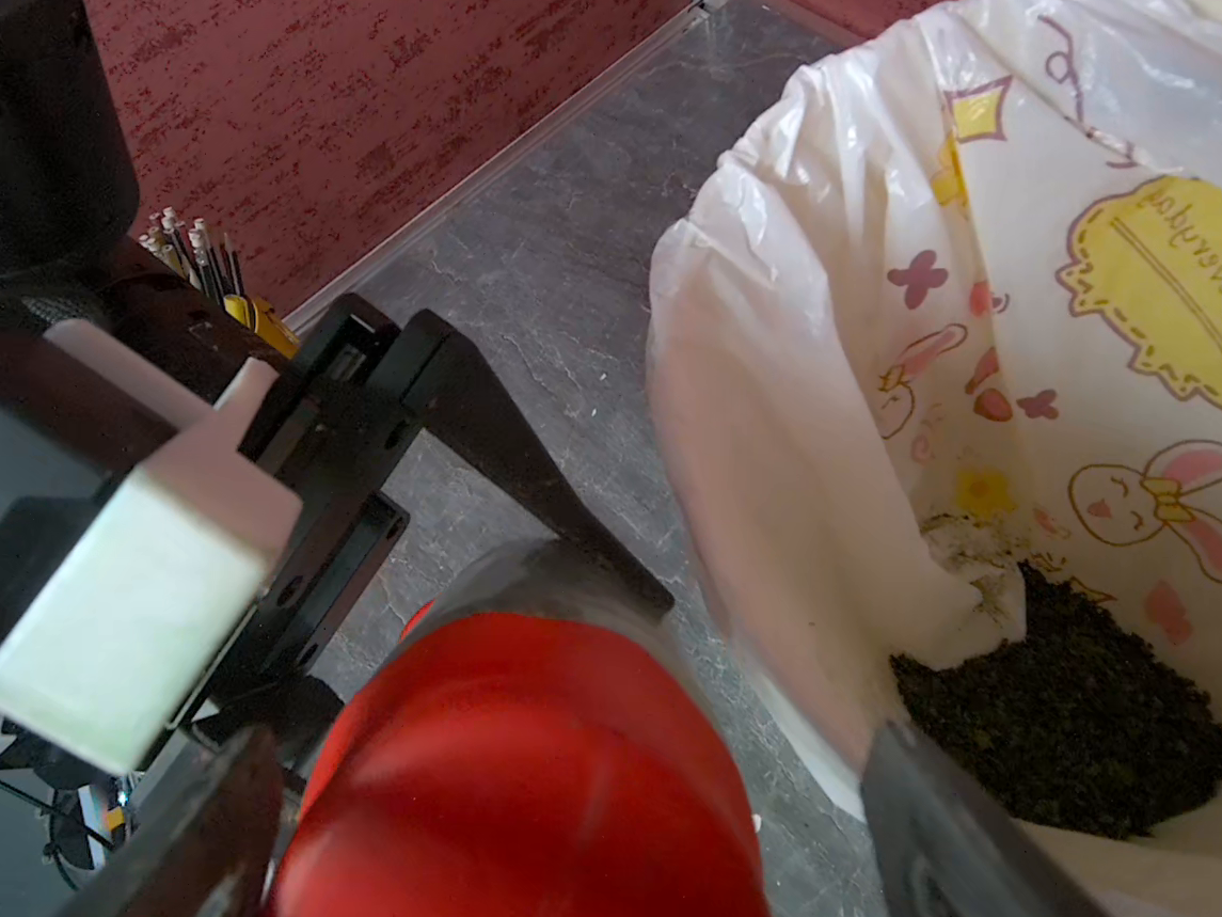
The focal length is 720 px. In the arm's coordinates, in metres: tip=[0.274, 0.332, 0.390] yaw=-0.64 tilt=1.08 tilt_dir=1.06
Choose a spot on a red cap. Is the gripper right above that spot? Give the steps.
Red cap: pixel (523, 862)
Going straight down, the gripper lands at: (736, 868)
Error right in the image ≈ -0.001 m
Error up in the image ≈ -0.009 m
Image right, in the arm's axes = (cos(yaw), sin(yaw)) = (cos(-0.64), sin(-0.64)) = (0.802, -0.597)
Image up, in the arm's axes = (-sin(yaw), cos(yaw)) = (0.597, 0.802)
Move = error right × image right + error up × image up = -0.001 × (0.802, -0.597) + (-0.009) × (0.597, 0.802) = (-0.006, -0.007) m
Target = tip + move = (0.274, 0.332) + (-0.006, -0.007) = (0.268, 0.325) m
Distance to move = √((-0.006)² + (-0.007)²) = 0.009 m
Lined up (within 0.02 m)? 0.009 < 0.02, so yes
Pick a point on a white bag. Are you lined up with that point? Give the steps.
White bag: pixel (1099, 305)
Going straight down, the gripper lands at: (736, 868)
Error right in the image ≈ 0.168 m
Error up in the image ≈ 0.158 m
Image right, in the arm's axes = (cos(yaw), sin(yaw)) = (cos(-0.64), sin(-0.64)) = (0.802, -0.597)
Image up, in the arm's axes = (-sin(yaw), cos(yaw)) = (0.597, 0.802)
Move = error right × image right + error up × image up = 0.168 × (0.802, -0.597) + 0.158 × (0.597, 0.802) = (0.229, 0.026) m
Target = tip + move = (0.274, 0.332) + (0.229, 0.026) = (0.503, 0.358) m
Distance to move = √(0.229² + 0.026²) = 0.230 m
Lined up (within 0.02 m)? 0.230 ≥ 0.02, so no
